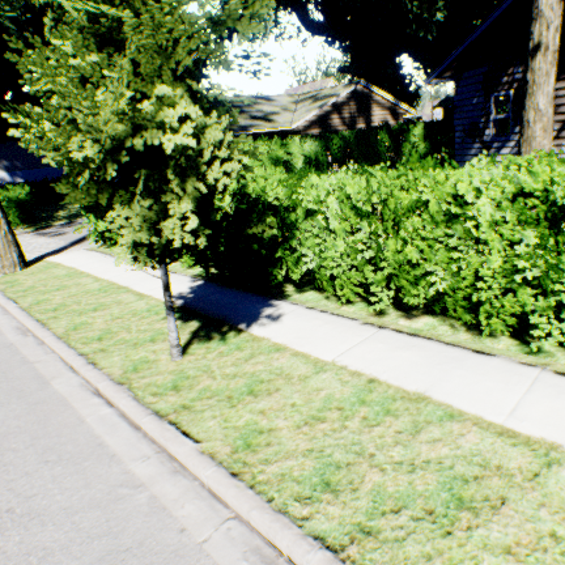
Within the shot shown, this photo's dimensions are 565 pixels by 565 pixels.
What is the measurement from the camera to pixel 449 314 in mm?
5957

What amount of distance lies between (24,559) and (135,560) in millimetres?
952

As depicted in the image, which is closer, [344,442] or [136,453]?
[344,442]

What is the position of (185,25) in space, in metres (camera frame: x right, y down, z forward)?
(-0.92, -2.50, 4.29)

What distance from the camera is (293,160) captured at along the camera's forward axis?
18.6m

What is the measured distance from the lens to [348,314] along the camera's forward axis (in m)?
6.68

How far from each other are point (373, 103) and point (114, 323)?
24824mm

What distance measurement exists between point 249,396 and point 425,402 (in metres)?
2.02

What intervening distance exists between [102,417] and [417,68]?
67.1 m

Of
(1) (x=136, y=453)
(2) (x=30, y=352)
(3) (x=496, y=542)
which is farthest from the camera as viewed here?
(2) (x=30, y=352)

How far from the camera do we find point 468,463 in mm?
3336

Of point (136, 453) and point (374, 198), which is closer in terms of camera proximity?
point (136, 453)

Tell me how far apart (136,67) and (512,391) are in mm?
5073

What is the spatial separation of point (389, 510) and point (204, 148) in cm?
367

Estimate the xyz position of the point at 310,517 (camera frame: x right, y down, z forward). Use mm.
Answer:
(232, 1815, 3183)

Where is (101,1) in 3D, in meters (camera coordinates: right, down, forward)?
(-1.57, -2.49, 4.01)

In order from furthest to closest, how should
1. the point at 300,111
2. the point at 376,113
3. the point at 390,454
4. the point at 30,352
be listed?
the point at 376,113, the point at 300,111, the point at 30,352, the point at 390,454

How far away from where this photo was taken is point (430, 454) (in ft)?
11.6

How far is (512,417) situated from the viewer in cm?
374

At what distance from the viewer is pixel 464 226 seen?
5.14 metres

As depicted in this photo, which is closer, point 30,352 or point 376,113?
point 30,352

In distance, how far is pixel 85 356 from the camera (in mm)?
6895

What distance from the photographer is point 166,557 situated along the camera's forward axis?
3265 millimetres
